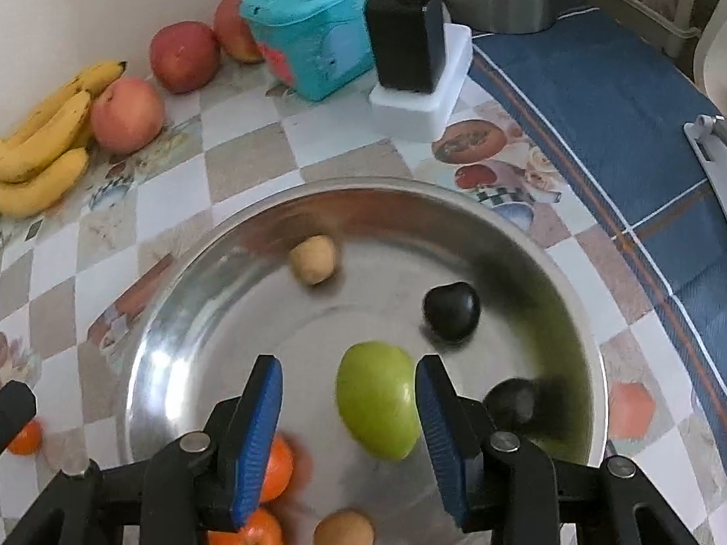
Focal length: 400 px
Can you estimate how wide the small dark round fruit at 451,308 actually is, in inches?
1.1 inches
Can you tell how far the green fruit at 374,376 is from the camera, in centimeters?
16.0 centimeters
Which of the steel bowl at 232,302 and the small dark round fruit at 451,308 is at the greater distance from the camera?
The steel bowl
